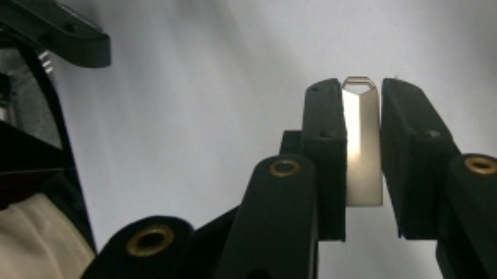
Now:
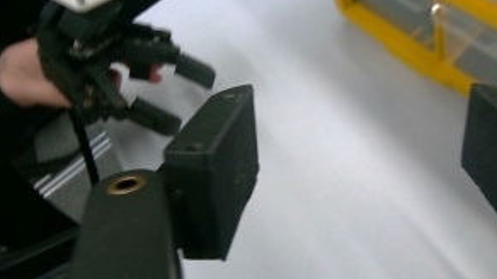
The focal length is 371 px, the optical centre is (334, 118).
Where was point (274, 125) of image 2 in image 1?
[308, 59]
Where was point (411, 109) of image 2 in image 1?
out of view
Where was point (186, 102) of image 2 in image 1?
out of view
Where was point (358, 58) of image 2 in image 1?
out of view
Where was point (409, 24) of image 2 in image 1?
out of view
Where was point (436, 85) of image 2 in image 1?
out of view
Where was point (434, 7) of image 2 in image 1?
out of view
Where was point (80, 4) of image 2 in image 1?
out of view
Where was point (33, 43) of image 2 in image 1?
out of view
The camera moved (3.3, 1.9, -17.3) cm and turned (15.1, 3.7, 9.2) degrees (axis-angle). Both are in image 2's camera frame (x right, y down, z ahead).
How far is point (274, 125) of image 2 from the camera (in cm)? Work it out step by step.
In image 1: (308, 59)
Lens distortion: small
Corrected for the turn = (308, 59) rotated by (-15.1, -3.7, -9.2) degrees = (283, 164)
Shift in y = 164 − 125 = 39 px
Pixels from centre = 164 − 118 = 46 px
Depth = (focal length × move down − pixels from centre × move ahead) / shift = (371 × 1.9 − 46 × (-17.3)) / 39 = (704.9 − (-795.8)) / 39 = 1500.7 / 39 = 38.5 cm
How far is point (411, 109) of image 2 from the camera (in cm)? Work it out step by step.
In image 1: out of view, so can't triangulate
Depth ≈ 34.6 cm
